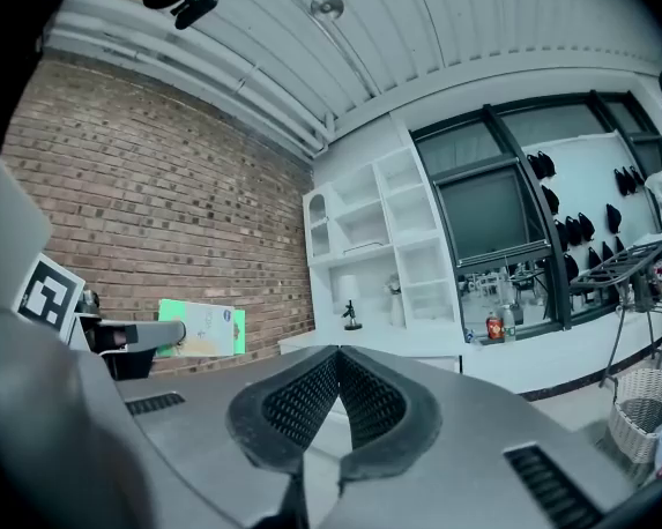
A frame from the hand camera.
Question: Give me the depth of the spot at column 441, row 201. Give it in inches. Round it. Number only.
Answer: 54

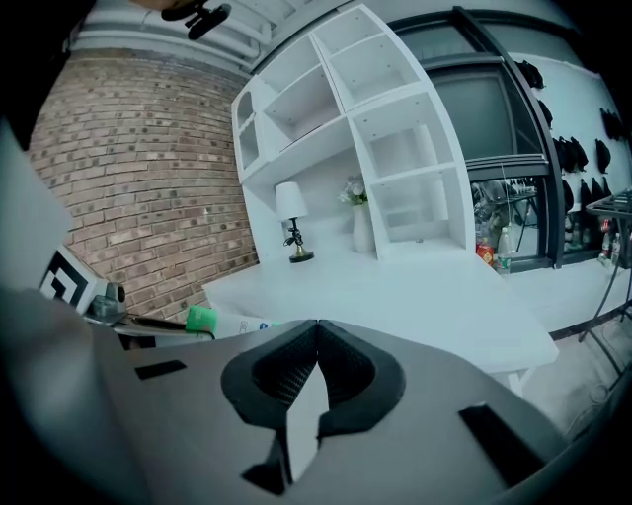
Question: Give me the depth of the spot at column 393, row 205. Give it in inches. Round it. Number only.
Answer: 27

